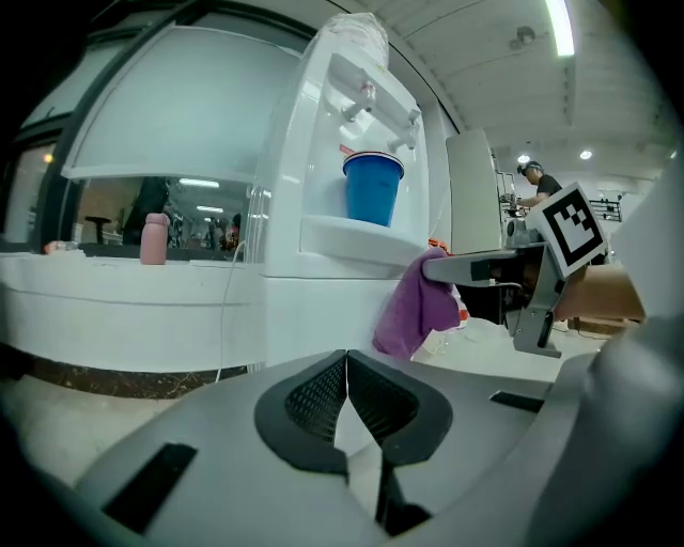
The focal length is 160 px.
Input: Which is further into the scene, the spot at pixel 238,174 or the spot at pixel 262,312? Format: JSON
Output: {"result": "spot at pixel 238,174"}
Input: depth from camera for the spot at pixel 222,272
Use inches. Format: JSON
Output: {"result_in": 14.0}
Input: Camera-to-spot at pixel 314,281 range in inches? Format: JSON
Output: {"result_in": 6.0}
